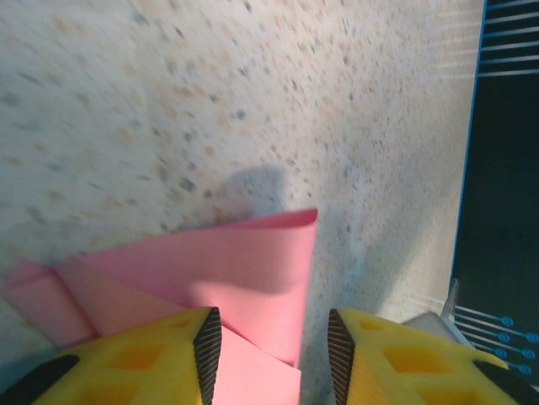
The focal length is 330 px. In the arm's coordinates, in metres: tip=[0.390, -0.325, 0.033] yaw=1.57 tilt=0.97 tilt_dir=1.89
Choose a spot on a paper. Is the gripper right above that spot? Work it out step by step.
Paper: at (248, 267)
Spot straight below the gripper: (222, 301)
Offset right in the picture ≈ 0.011 m
Offset up in the picture ≈ 0.008 m
Picture right, in the arm's axes = (cos(yaw), sin(yaw)) = (cos(1.57), sin(1.57)) = (0.001, 1.000)
Picture up, in the arm's axes = (-sin(yaw), cos(yaw)) = (-1.000, 0.001)
Move = offset right · picture right + offset up · picture up = 0.011 · (0.001, 1.000) + 0.008 · (-1.000, 0.001) = (-0.008, 0.011) m
New position = tip + move = (0.390, -0.325) + (-0.008, 0.011) = (0.382, -0.314) m
Distance to move = √((-0.008)² + 0.011²) = 0.014 m
Lined up (within 0.02 m)? 0.014 < 0.02, so yes
